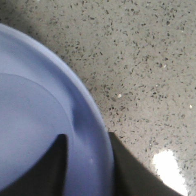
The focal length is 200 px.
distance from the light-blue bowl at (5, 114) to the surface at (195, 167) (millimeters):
159
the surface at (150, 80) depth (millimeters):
167
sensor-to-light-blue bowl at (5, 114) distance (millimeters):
151
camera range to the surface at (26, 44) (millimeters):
112
